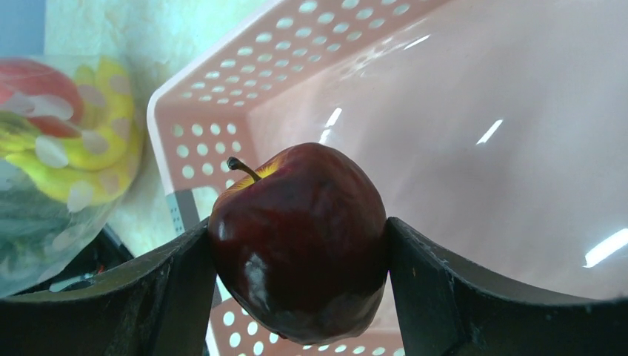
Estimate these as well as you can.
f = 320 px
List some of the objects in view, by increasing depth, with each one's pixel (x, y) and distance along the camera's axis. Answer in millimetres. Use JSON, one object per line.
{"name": "pink plastic basket", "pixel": [492, 129], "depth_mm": 175}
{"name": "red fruit", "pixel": [24, 77], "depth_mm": 261}
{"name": "clear plastic bag", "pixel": [72, 130], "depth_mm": 264}
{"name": "yellow banana", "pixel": [100, 147], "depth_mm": 281}
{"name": "yellow banana", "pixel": [106, 185], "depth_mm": 287}
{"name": "yellow banana", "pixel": [84, 75], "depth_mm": 306}

